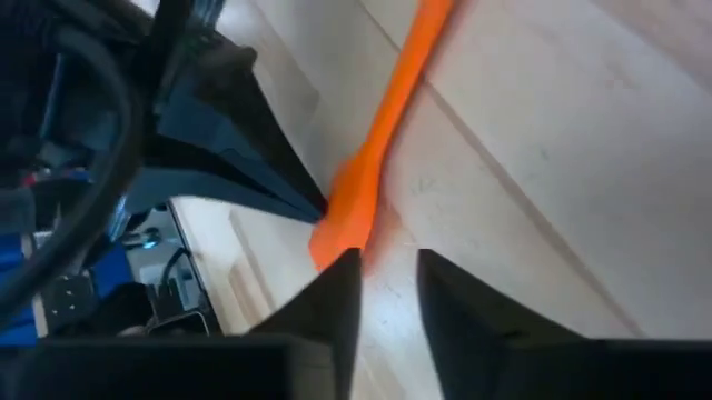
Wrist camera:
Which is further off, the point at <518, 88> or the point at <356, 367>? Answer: point at <356, 367>
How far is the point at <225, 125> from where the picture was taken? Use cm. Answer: 13.2
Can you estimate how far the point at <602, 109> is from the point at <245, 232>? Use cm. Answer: 21.3
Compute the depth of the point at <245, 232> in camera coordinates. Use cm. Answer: 24.5
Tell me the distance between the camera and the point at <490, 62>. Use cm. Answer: 10.5
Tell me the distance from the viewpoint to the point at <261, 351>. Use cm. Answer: 3.4
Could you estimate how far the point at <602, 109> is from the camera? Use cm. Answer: 8.7
